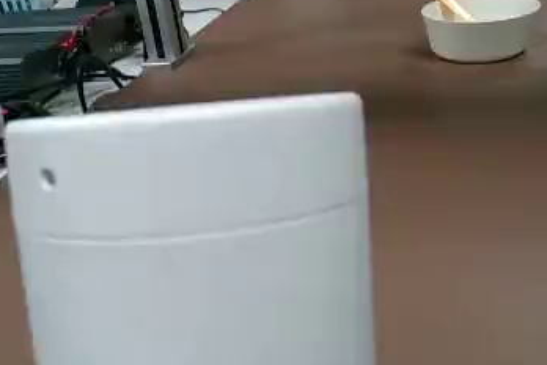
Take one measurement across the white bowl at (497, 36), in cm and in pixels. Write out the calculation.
Physical size ≈ 10.3 cm
Edge pixels: (426, 28), (532, 28)
Size in pixels = 532 - 426 = 106 px
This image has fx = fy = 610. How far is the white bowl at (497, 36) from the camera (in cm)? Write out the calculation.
Distance = focal length × physical size / size in pixels = 610 × 10.3 / 106 = 59.3 cm
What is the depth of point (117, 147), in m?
0.08
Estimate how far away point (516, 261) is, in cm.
33.2
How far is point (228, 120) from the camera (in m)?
0.08
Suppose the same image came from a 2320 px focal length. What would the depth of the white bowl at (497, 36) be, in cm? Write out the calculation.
Distance = focal length × physical size / size in pixels = 2320 × 10.3 / 106 = 225.4 cm
